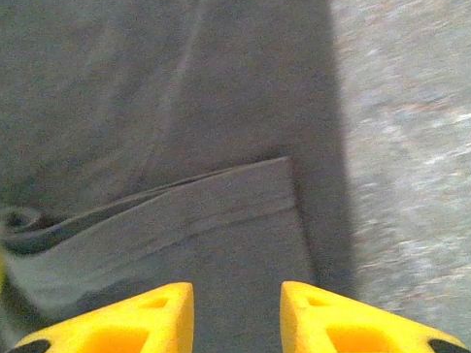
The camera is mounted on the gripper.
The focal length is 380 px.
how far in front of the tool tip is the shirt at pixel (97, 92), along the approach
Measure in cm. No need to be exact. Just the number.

15

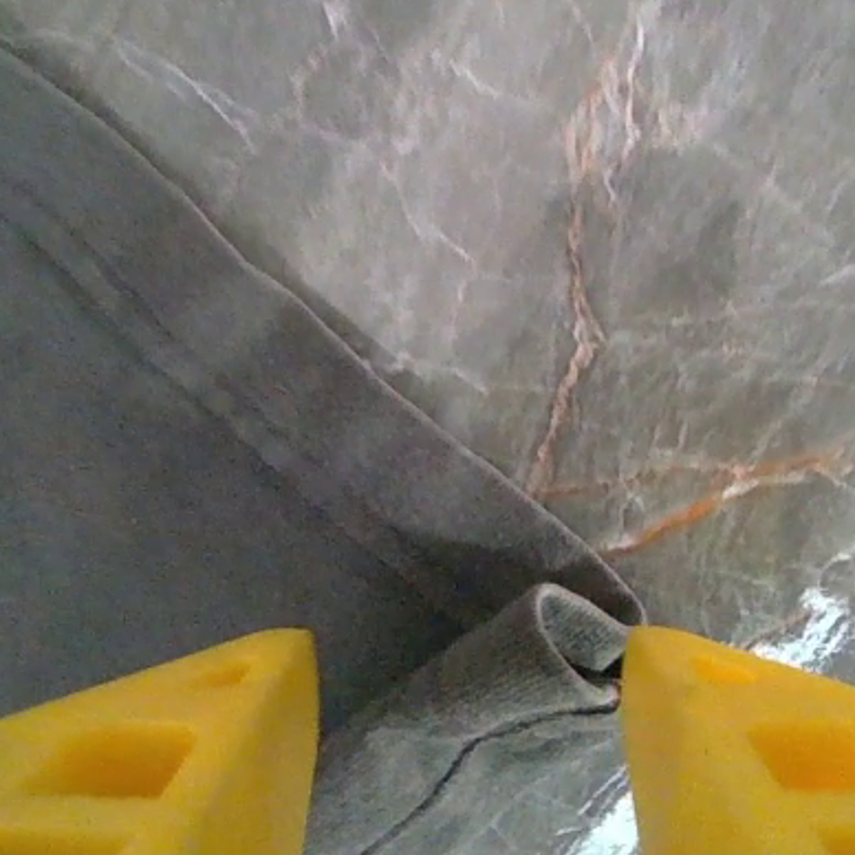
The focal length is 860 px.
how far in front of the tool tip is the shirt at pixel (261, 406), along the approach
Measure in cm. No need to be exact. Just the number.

4

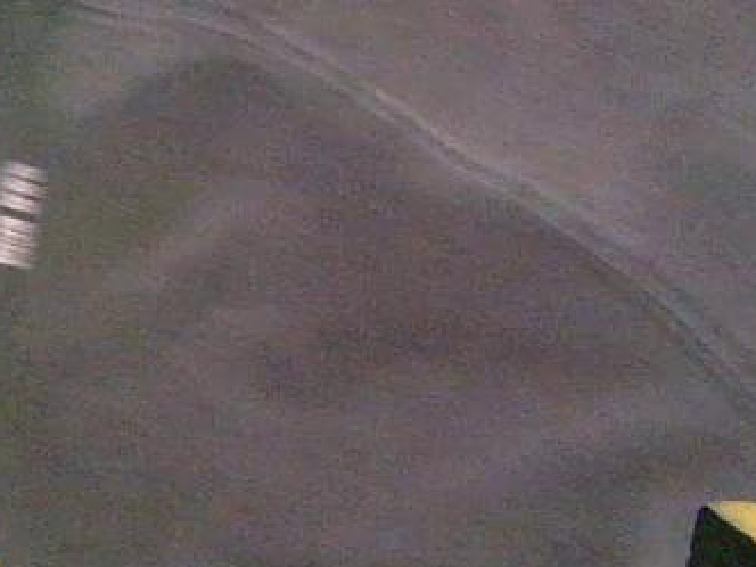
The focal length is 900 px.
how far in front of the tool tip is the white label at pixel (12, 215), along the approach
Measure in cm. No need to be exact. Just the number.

10

